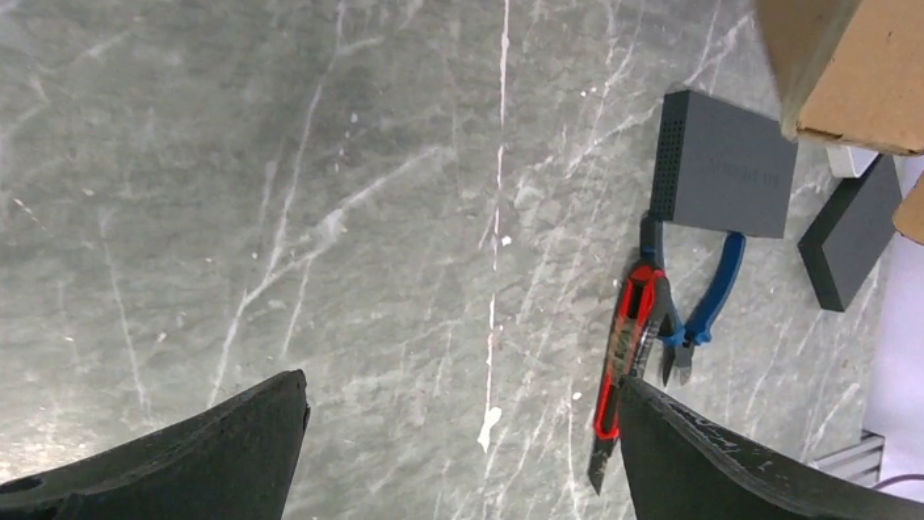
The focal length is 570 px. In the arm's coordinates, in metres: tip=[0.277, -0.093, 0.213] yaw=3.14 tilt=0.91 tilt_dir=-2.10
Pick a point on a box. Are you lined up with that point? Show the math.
Box: at (876, 59)
Spot straight below the gripper: (275, 307)
Offset right in the picture: about 0.197 m
Offset up in the picture: about 0.115 m
Picture right, in the arm's axes = (cos(yaw), sin(yaw)) = (cos(3.14), sin(3.14)) = (-1.000, 0.002)
Picture up, in the arm's axes = (-sin(yaw), cos(yaw)) = (-0.002, -1.000)
Move = offset right * picture right + offset up * picture up = 0.197 * (-1.000, 0.002) + 0.115 * (-0.002, -1.000) = (-0.197, -0.115) m
Target = tip + move = (0.277, -0.093) + (-0.197, -0.115) = (0.080, -0.208) m
Distance to move = sqrt((-0.197)^2 + (-0.115)^2) = 0.228 m
Lined up (within 0.02 m)? 0.228 >= 0.02, so no
